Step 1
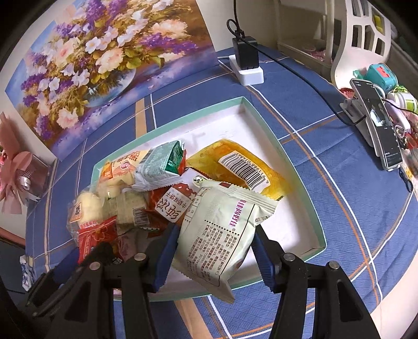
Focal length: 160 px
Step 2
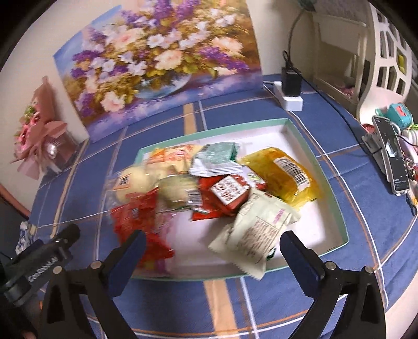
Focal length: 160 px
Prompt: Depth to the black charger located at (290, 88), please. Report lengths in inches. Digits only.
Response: 11.2

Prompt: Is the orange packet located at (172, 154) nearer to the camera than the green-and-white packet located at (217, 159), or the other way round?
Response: green-and-white packet

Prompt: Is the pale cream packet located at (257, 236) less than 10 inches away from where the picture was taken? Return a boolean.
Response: True

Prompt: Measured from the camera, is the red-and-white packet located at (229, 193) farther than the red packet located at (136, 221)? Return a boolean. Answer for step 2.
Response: True

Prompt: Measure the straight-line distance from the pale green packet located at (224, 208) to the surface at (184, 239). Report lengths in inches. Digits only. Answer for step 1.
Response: 1.4

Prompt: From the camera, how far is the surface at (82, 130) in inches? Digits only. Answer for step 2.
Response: 18.5

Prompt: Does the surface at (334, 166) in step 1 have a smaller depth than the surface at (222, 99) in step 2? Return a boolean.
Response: True

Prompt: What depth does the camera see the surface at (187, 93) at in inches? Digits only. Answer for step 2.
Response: 15.6

